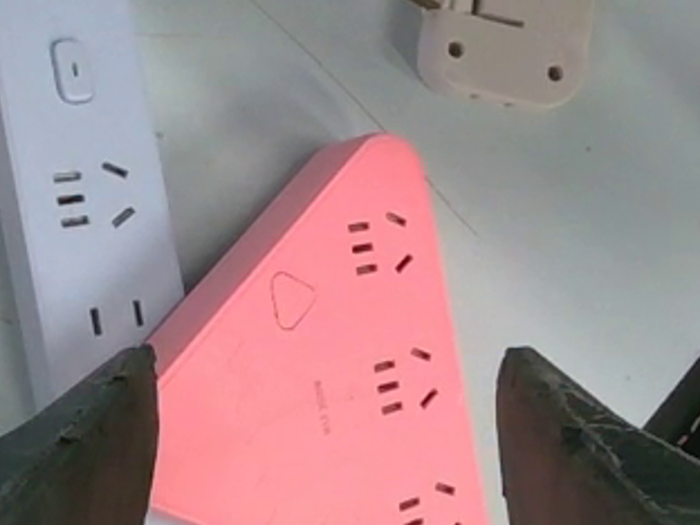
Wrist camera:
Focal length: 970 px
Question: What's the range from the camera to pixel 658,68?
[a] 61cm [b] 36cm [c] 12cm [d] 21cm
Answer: [b]

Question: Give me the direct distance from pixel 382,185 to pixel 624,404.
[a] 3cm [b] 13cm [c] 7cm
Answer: [b]

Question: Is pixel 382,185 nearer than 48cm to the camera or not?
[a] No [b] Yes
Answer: [b]

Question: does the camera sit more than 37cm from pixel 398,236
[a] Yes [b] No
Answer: [b]

